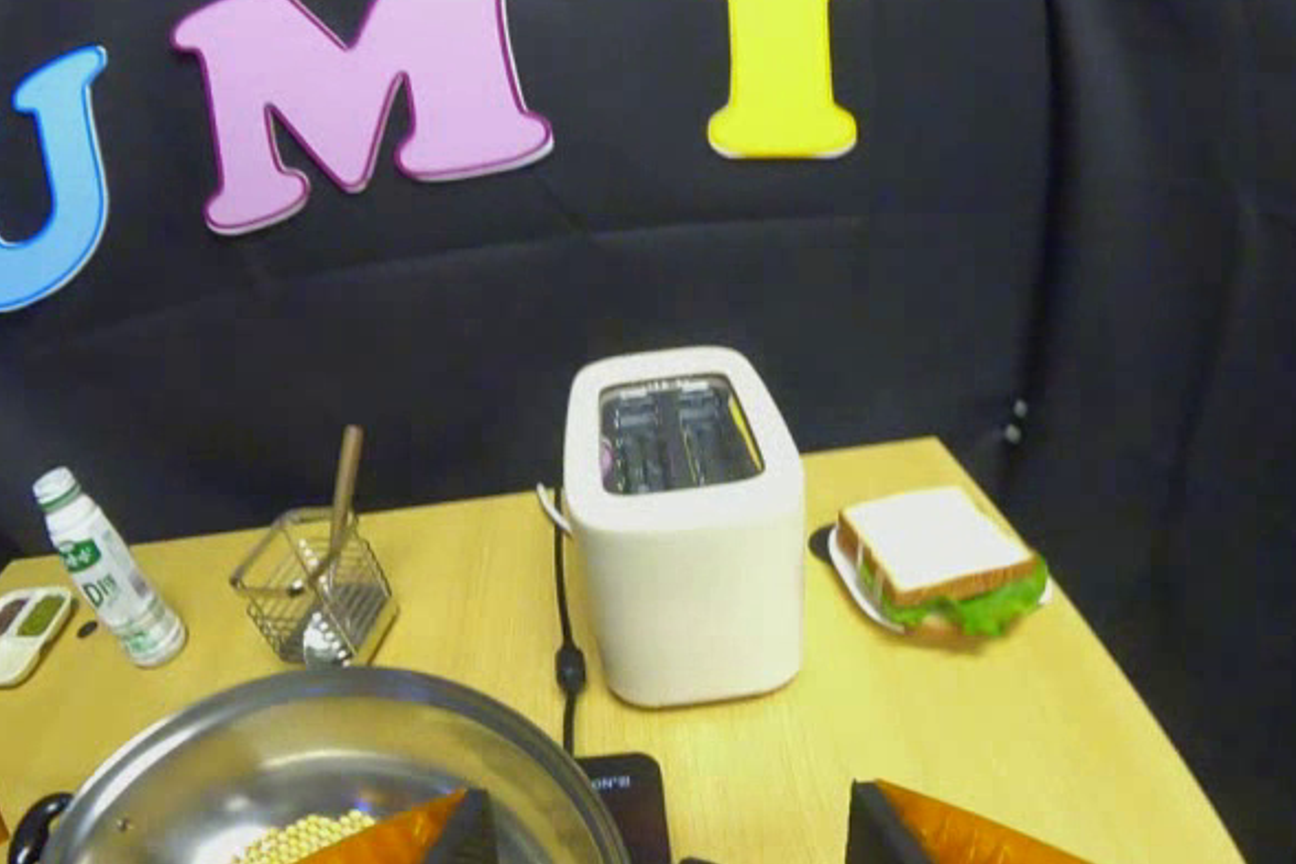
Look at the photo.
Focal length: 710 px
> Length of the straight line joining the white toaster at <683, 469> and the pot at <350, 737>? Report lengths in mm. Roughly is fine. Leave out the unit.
225
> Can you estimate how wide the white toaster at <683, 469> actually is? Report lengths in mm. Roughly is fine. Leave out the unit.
112
